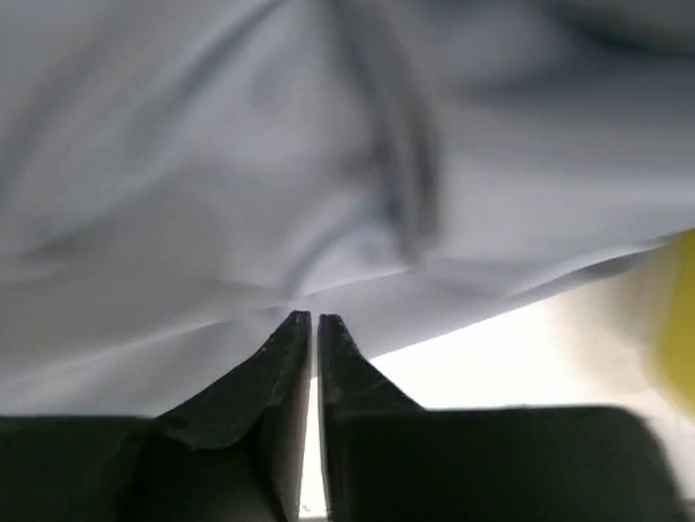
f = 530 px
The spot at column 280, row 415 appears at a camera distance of 78 millimeters.
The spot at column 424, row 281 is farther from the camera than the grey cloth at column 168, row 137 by 44 millimeters.
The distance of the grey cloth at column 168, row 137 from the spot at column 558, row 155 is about 118 millimeters.
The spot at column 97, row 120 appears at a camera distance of 147 millimeters.
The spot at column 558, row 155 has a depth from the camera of 161 millimeters.
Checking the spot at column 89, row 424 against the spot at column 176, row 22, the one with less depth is the spot at column 89, row 424.
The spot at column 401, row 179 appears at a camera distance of 178 millimeters.
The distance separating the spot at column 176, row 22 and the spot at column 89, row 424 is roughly 133 millimeters.
